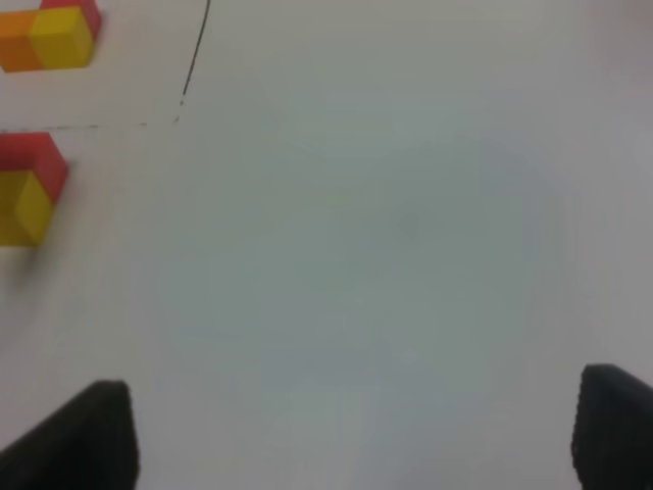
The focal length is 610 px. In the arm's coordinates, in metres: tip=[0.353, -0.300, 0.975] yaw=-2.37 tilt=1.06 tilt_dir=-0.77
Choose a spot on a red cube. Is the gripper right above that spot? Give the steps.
Red cube: at (36, 153)
Going straight down, the gripper lands: below the image
Error right in the image ≈ -0.222 m
Error up in the image ≈ 0.281 m
Image right, in the arm's axes = (cos(yaw), sin(yaw)) = (cos(-2.37), sin(-2.37)) = (-0.717, -0.697)
Image up, in the arm's axes = (-sin(yaw), cos(yaw)) = (0.697, -0.717)
Move = error right × image right + error up × image up = -0.222 × (-0.717, -0.697) + 0.281 × (0.697, -0.717) = (0.355, -0.047) m
Goal = tip + move = (0.353, -0.300) + (0.355, -0.047) = (0.708, -0.347) m
Distance to move = √(0.355² + (-0.047)²) = 0.358 m
Lined up (within 0.02 m)? 0.358 ≥ 0.02, so no
